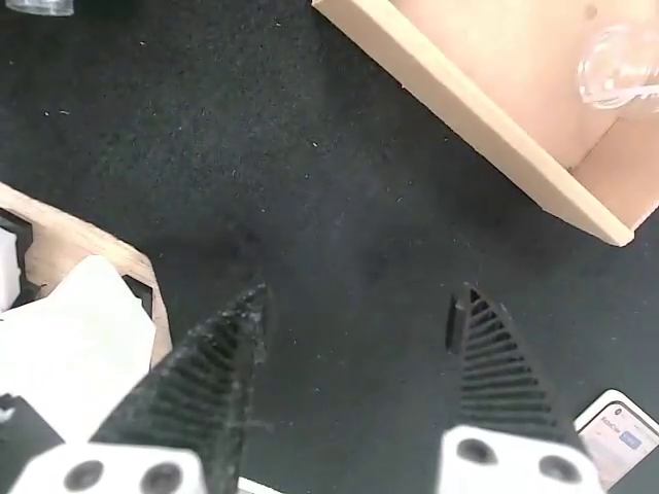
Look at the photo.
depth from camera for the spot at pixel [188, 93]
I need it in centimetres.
18.9 cm.
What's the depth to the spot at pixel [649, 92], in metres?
0.213 m.
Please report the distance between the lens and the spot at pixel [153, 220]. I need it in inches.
8.1 in.
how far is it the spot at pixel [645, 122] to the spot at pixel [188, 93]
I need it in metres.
0.197 m.
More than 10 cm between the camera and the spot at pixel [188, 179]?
Yep.
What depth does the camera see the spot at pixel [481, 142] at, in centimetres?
19.1 cm.
